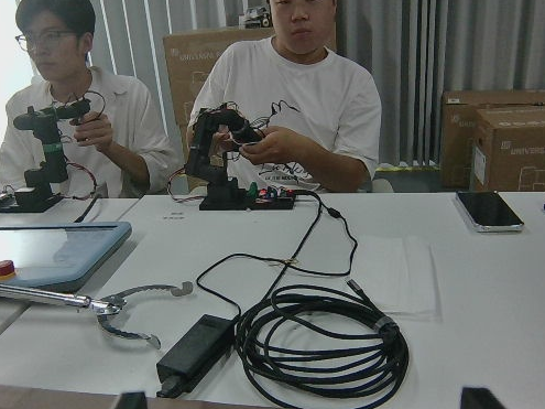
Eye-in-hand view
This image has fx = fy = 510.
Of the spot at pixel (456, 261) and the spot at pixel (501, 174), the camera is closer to the spot at pixel (456, 261).
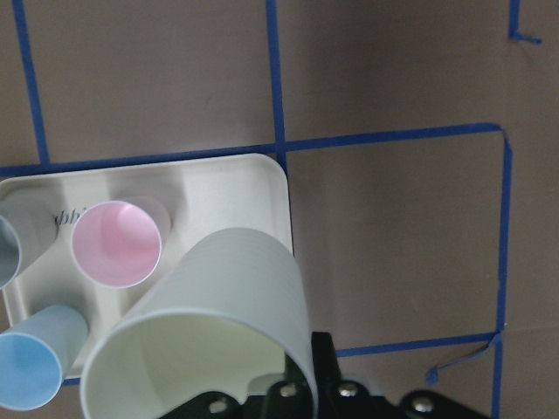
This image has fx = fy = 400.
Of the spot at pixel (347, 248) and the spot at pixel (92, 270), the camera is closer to the spot at pixel (92, 270).
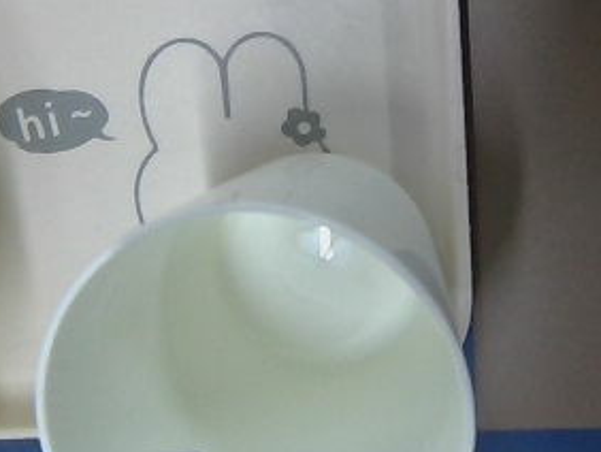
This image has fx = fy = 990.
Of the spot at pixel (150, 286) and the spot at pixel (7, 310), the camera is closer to the spot at pixel (150, 286).
